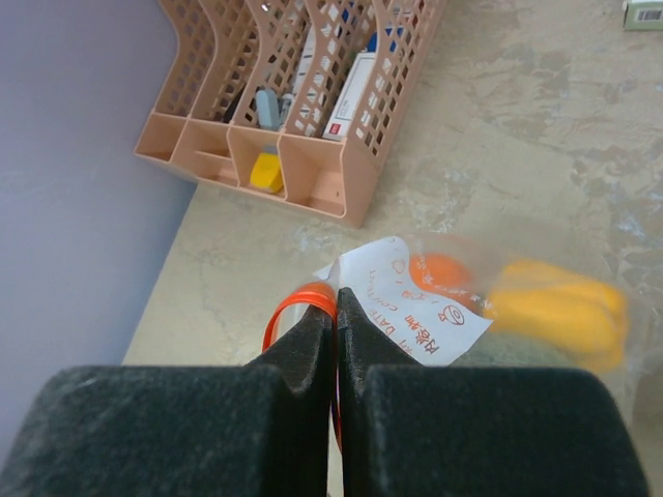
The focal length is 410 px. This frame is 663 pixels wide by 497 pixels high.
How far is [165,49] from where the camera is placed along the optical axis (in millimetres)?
561

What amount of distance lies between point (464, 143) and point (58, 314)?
55.5 centimetres

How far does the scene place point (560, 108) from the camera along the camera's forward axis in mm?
395

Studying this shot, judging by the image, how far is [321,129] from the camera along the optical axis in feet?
1.592

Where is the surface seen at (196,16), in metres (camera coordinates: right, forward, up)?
(-0.200, 0.566, 0.335)

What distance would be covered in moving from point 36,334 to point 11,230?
14.3 centimetres

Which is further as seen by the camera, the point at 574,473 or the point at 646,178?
the point at 646,178

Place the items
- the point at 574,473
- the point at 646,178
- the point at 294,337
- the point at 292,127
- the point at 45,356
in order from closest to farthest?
the point at 574,473
the point at 294,337
the point at 646,178
the point at 292,127
the point at 45,356

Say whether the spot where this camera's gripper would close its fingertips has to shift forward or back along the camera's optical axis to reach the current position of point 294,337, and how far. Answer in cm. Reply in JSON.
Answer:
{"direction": "back", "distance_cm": 5.3}

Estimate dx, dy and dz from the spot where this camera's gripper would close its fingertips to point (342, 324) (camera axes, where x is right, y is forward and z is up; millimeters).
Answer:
(2, -44, -3)

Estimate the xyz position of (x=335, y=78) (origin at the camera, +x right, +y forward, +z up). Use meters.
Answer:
(-0.004, 0.481, 0.209)

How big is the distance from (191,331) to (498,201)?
0.414m

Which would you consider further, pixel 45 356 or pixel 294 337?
pixel 45 356

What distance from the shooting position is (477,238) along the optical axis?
1.313 ft

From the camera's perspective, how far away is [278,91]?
0.516 meters

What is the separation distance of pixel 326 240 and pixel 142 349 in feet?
1.061

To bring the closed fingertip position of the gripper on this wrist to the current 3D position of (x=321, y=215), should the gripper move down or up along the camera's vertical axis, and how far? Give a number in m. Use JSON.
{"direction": "up", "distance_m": 0.058}

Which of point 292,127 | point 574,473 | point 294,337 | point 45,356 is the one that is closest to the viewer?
point 574,473

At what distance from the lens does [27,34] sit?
43.6 cm

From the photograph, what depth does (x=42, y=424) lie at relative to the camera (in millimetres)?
32

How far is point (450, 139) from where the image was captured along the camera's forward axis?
1.447 feet

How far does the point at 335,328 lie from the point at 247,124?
1.428 ft

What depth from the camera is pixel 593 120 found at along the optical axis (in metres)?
0.379

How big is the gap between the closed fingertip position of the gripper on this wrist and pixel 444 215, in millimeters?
299

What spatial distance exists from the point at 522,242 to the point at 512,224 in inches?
0.83

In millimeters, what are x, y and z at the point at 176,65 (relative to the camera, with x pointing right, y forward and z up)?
(-226, 562, 263)

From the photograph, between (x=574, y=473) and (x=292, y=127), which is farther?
(x=292, y=127)
